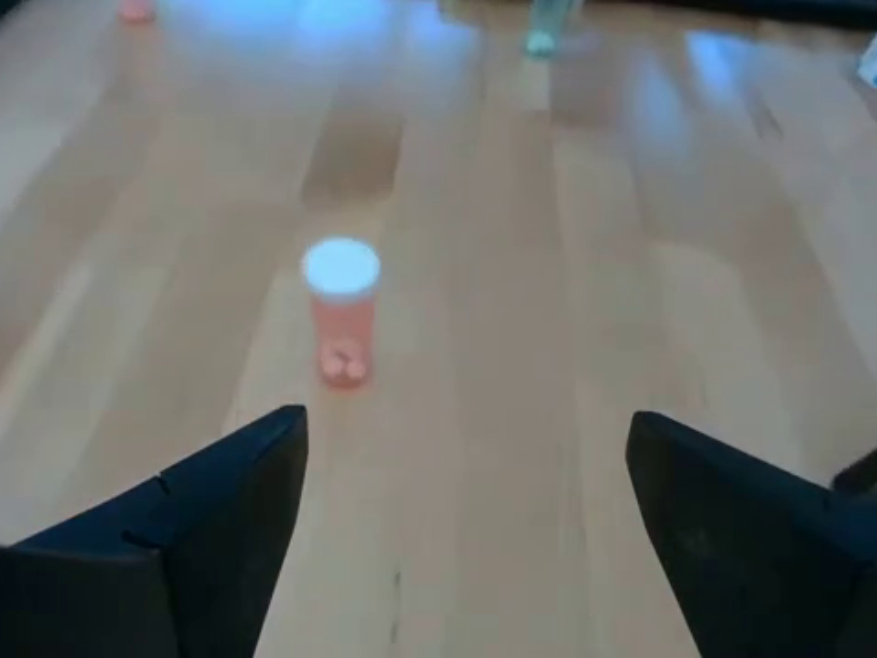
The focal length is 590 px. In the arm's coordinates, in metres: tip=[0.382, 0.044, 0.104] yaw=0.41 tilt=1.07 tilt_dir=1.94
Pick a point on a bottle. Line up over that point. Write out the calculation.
Bottle: at (340, 315)
Going straight down, the gripper lands at: (421, 618)
Error right in the image ≈ -0.033 m
Error up in the image ≈ 0.085 m
Image right, in the arm's axes = (cos(yaw), sin(yaw)) = (cos(0.41), sin(0.41)) = (0.917, 0.399)
Image up, in the arm's axes = (-sin(yaw), cos(yaw)) = (-0.399, 0.917)
Move = error right * image right + error up * image up = -0.033 * (0.917, 0.399) + 0.085 * (-0.399, 0.917) = (-0.064, 0.065) m
Target = tip + move = (0.382, 0.044) + (-0.064, 0.065) = (0.318, 0.109) m
Length of the move = sqrt((-0.064)^2 + 0.065^2) = 0.091 m
Lined up to begin with (within 0.02 m)? 0.091 >= 0.02, so no
